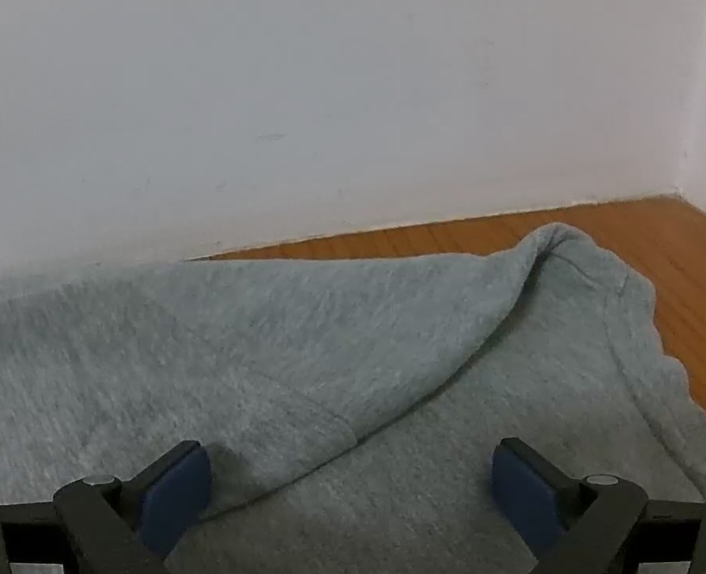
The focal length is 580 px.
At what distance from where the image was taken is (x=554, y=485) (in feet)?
0.338

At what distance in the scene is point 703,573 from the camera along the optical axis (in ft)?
0.187

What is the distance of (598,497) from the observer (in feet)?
0.288

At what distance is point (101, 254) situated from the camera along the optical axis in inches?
9.93

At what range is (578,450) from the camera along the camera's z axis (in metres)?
0.149

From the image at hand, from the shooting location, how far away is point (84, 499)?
0.279 ft
